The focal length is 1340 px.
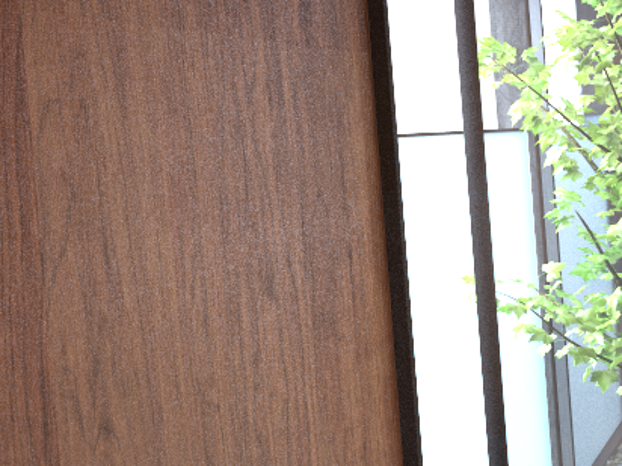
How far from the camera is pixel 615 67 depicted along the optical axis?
3371 millimetres

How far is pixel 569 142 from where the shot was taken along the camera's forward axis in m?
3.43

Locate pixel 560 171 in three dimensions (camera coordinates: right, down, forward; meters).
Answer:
(0.65, -0.16, 3.44)

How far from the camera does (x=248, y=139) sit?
2.80m

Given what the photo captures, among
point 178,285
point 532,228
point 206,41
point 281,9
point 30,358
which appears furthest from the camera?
point 532,228

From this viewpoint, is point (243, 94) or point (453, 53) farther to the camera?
point (453, 53)

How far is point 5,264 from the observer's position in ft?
6.45

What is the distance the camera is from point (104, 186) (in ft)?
7.36

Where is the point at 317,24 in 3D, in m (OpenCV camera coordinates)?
(0.02, -0.50, 3.22)

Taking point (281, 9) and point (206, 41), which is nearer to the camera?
point (206, 41)

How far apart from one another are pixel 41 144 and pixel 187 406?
644 millimetres

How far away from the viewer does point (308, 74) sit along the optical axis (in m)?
3.15

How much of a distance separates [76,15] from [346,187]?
1.28 m

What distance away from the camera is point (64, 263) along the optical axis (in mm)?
2114

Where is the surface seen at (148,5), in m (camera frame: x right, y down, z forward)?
(-0.29, -0.41, 2.42)

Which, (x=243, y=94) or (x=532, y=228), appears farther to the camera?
(x=532, y=228)

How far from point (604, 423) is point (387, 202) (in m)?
0.81

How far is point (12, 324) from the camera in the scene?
1977 mm

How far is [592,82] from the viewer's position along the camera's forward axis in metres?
3.40

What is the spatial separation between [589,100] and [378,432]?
1012mm

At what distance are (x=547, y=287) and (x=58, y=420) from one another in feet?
5.69

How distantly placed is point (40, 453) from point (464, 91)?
1.84 meters

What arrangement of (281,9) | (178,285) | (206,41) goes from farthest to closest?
(281,9) > (206,41) > (178,285)
